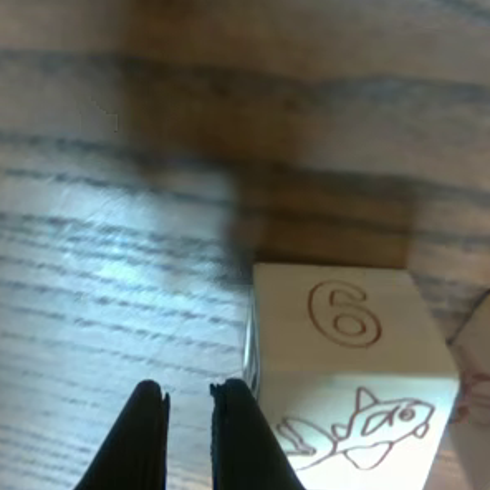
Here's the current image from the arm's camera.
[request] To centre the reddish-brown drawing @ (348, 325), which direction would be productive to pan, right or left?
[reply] right
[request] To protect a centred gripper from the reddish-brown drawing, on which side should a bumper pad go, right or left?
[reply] right
